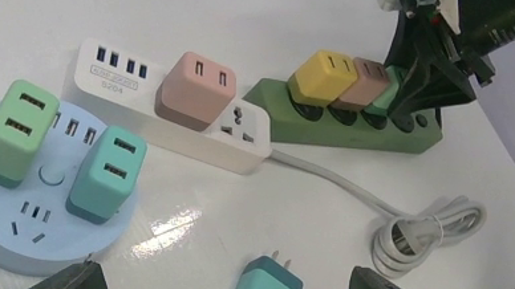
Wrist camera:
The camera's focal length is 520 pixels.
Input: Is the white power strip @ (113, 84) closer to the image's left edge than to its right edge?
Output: Yes.
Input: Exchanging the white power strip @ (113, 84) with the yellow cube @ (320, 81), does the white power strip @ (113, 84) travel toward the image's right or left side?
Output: Right.
